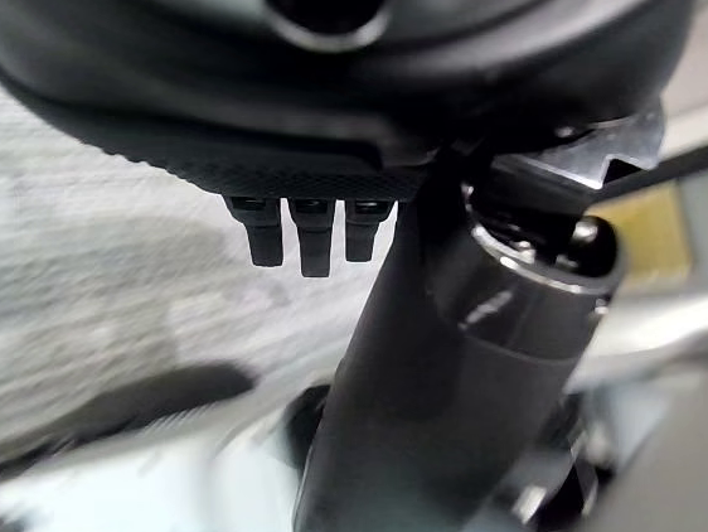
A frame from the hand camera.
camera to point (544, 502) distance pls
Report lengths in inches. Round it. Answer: Approximately 5 in
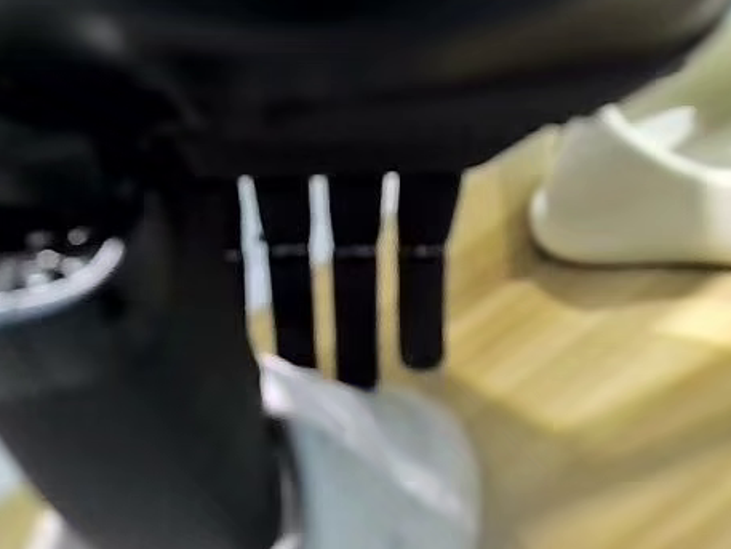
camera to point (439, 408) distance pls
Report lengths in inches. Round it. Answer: Approximately 5 in
